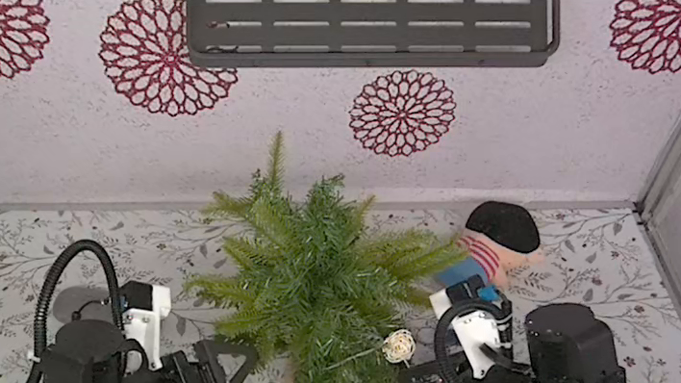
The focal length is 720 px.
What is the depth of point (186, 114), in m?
1.141
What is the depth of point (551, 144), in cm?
119.4
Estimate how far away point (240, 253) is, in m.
0.792
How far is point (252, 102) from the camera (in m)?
1.123
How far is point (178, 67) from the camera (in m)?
1.073
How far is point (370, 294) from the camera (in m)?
0.779
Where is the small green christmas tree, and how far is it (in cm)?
(316, 288), 76.9 cm
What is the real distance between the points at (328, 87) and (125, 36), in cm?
31.2
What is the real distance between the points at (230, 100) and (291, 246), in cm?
46.3
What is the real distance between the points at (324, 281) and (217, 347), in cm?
14.6
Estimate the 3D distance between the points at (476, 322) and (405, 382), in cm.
11.2
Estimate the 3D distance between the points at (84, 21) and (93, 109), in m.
0.153
